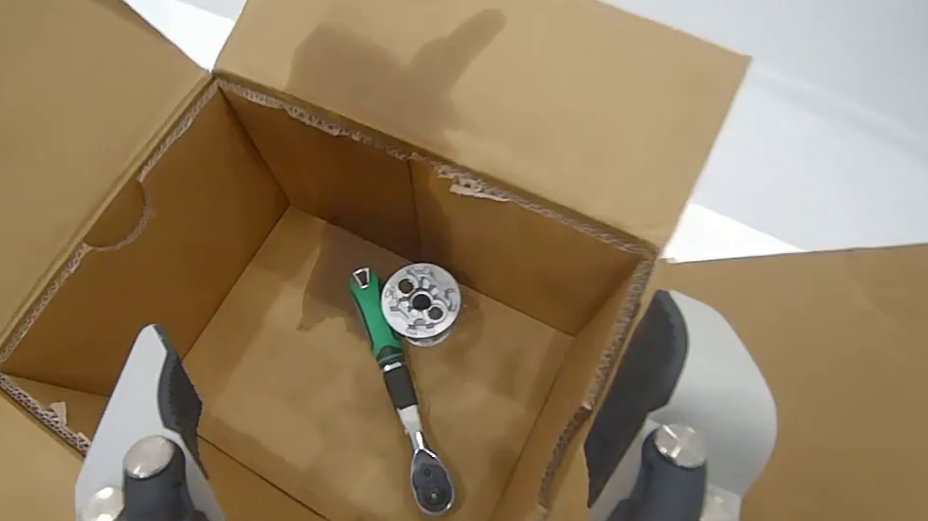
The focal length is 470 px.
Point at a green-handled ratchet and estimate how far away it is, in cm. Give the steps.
Location: (428, 477)
Edge pixels: (354, 271), (442, 514)
Apparent size = √((442 − 354)² + (514 − 271)²) = 258 px
Actual size ≈ 19.6 cm
Distance = focal length × actual size / apparent size = 470 × 19.6 / 258 = 35.7 cm
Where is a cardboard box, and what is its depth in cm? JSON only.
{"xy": [49, 185], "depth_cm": 26.3}
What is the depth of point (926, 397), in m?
0.12
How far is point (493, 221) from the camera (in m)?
0.30
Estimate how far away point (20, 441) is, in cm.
22.7
